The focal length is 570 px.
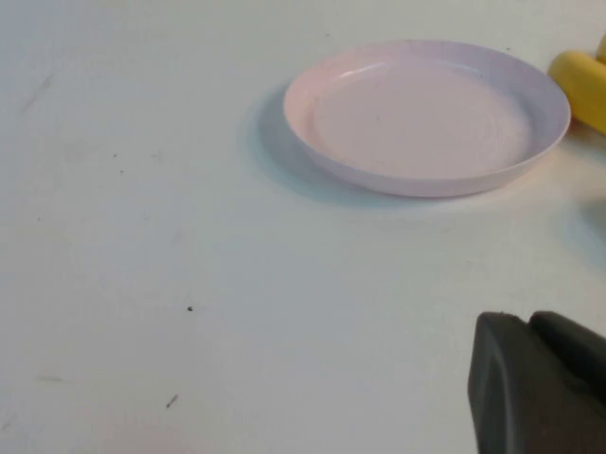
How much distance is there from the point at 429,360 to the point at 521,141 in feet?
0.61

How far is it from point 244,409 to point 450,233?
14.9cm

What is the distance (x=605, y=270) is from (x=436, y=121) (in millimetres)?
155

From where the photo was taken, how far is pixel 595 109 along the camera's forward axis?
35.8 centimetres

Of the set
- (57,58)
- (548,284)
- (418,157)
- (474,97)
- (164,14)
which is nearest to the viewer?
(548,284)

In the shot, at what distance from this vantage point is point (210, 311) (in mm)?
278

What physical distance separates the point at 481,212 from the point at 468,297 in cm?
6.8

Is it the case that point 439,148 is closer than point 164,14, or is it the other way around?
point 439,148

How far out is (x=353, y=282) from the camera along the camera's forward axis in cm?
28.9

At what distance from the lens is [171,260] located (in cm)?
30.6

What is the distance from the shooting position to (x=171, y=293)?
288 mm

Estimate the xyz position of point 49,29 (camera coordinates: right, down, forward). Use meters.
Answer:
(-0.237, -0.200, 0.551)

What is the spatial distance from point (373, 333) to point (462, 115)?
7.92 inches

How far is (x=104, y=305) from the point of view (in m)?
0.28

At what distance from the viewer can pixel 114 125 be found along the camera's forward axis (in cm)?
41.4

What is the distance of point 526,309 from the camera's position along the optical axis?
0.27m

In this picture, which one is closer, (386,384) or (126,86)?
(386,384)

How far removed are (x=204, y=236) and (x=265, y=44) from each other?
25.7 cm

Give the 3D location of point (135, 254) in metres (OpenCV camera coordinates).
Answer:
(-0.088, 0.008, 0.310)

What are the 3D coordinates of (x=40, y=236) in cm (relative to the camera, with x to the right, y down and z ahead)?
(-14.5, -0.2, 32.4)

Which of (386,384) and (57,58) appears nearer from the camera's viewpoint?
(386,384)

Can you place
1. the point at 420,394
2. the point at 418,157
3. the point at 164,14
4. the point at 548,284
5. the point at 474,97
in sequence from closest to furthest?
the point at 420,394 → the point at 548,284 → the point at 418,157 → the point at 474,97 → the point at 164,14

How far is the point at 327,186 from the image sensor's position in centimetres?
35.0
